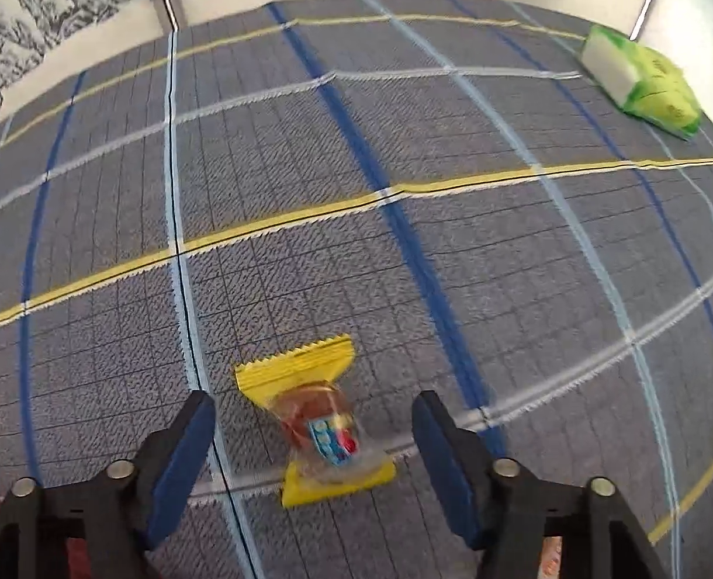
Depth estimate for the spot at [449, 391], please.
13.5 centimetres
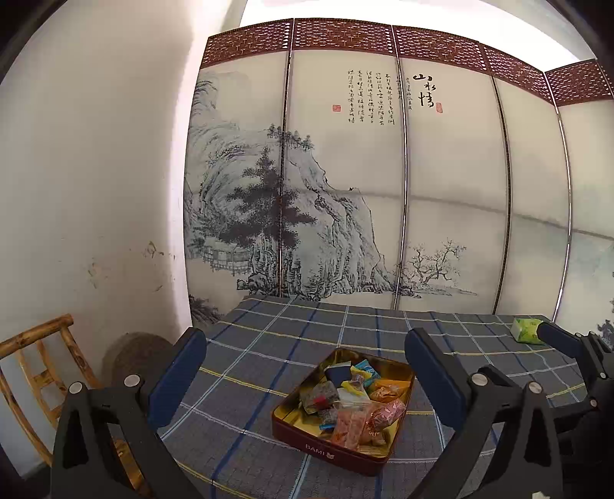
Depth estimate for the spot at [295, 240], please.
94.4 centimetres
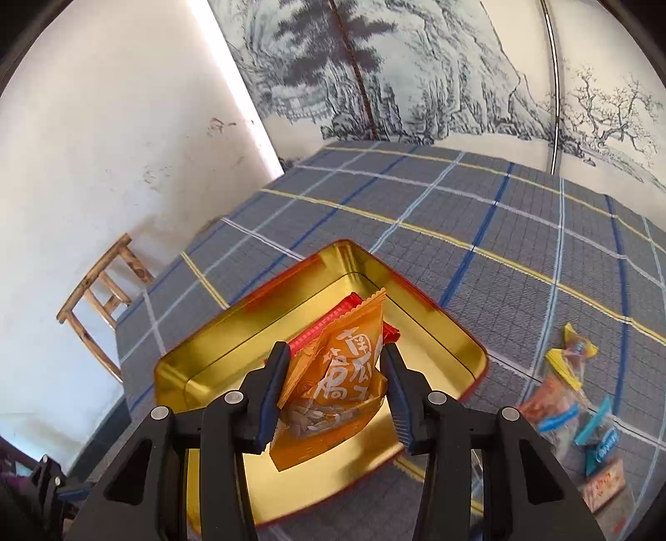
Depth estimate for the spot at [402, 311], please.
22.5 centimetres
